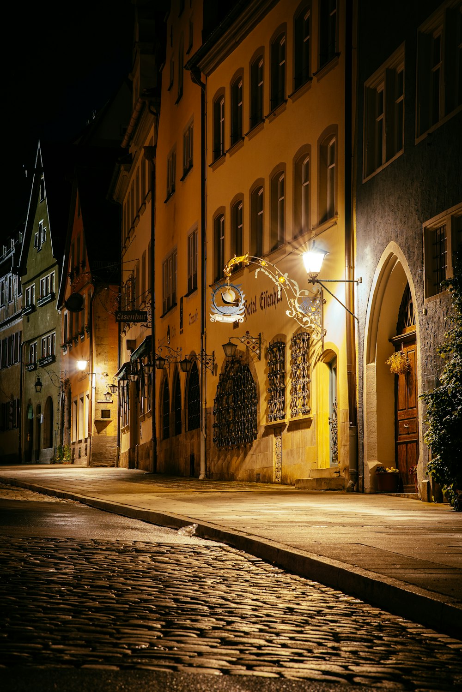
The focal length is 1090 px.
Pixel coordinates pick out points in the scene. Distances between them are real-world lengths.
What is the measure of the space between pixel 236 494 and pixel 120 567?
9470mm

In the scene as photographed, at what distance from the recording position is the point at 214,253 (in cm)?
2803

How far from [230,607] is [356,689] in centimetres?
235

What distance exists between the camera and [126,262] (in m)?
42.7

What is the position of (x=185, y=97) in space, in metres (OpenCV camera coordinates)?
(-1.33, -7.19, 31.47)

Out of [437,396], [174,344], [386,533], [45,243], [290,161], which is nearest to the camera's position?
[386,533]

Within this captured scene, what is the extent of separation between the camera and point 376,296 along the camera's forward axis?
18438 millimetres

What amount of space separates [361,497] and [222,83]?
14.1 m

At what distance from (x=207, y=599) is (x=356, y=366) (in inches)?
467

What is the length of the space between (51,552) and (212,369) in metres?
17.5

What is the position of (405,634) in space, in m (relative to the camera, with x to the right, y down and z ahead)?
(1.03, 1.69, 6.39)

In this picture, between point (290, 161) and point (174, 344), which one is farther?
point (174, 344)

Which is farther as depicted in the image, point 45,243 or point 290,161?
point 45,243

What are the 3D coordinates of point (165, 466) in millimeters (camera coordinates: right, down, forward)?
(-1986, 3656, 33062)

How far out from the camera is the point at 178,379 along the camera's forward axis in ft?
105

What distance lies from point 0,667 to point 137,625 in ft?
4.85

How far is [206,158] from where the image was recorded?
28.7 metres

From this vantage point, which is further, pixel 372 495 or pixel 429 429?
pixel 372 495

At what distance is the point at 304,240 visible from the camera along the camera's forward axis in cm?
2194

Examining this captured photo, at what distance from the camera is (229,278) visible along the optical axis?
26375 mm

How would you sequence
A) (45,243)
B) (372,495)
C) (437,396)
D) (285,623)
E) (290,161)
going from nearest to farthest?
(285,623), (437,396), (372,495), (290,161), (45,243)

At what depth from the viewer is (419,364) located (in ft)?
54.1

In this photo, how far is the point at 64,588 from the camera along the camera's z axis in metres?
7.72
